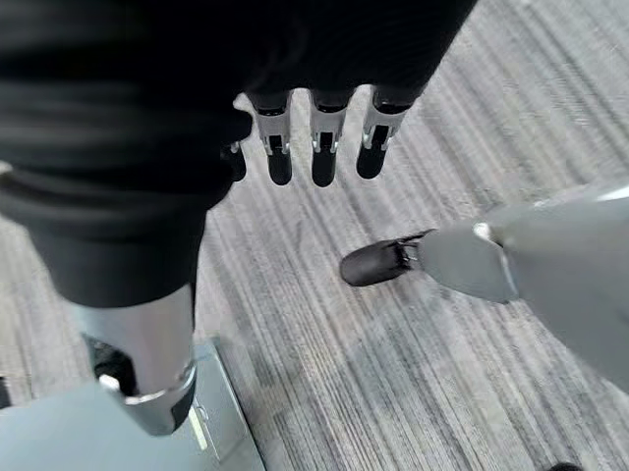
sensor-to-surface at <555, 386> distance: 468 millimeters
direct distance the surface at <472, 284>–the surface at <557, 418>: 433 millimeters
farther from lens, the surface at <557, 418> or the surface at <428, 53>: The surface at <557, 418>
the surface at <472, 284> vs the surface at <321, 437> farther: The surface at <321, 437>
